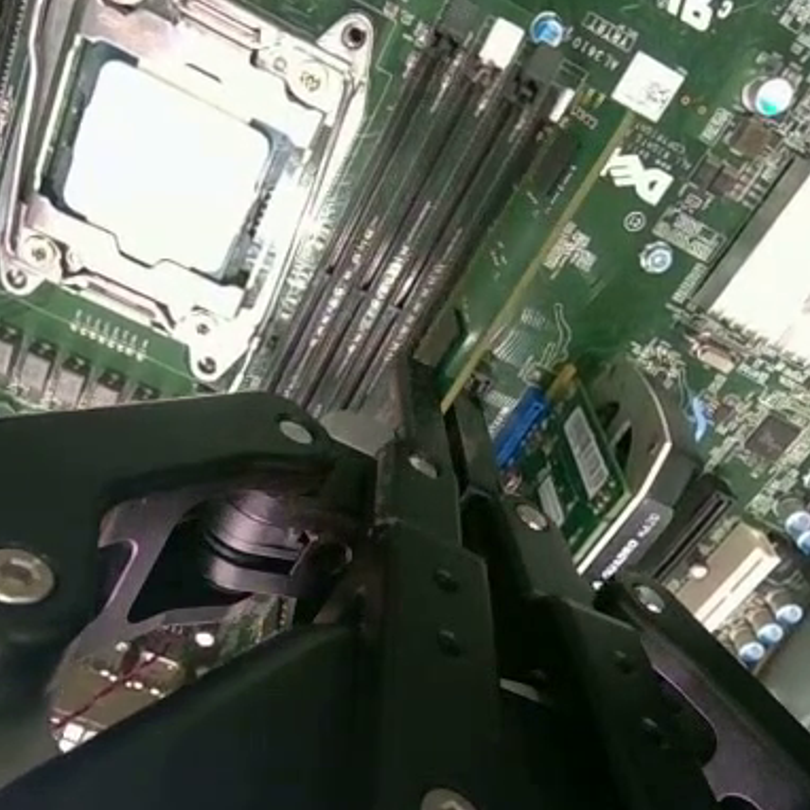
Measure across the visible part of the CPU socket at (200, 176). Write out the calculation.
True size ≈ 7.7 cm
Endpoints: (14, 129), (318, 207)
Size in the image = √((318 - 14)² + (207 - 129)²) = 314 px
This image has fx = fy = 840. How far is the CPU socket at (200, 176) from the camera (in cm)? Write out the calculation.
Depth = focal length · true size / size in the image = 840 · 7.7 / 314 = 20.6 cm
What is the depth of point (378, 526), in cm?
10.9
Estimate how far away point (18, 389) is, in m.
0.245
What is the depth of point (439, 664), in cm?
8.2
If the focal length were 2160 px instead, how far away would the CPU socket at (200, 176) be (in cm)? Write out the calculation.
Depth = focal length · true size / size in the image = 2160 · 7.7 / 314 = 53.0 cm
